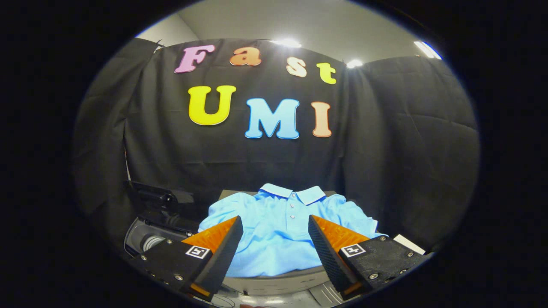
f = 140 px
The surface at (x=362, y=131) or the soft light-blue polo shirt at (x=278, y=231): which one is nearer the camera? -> Closer: the soft light-blue polo shirt at (x=278, y=231)
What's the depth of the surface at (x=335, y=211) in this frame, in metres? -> Estimated at 0.278 metres.
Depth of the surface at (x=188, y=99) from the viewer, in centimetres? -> The camera is 69.8 centimetres from the surface at (x=188, y=99).
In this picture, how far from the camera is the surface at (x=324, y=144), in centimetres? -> It's about 100.2 centimetres away.
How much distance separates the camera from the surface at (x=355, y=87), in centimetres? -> About 93.3 centimetres from the camera.
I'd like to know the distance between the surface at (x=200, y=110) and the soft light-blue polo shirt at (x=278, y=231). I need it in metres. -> That's roughly 0.891 metres.
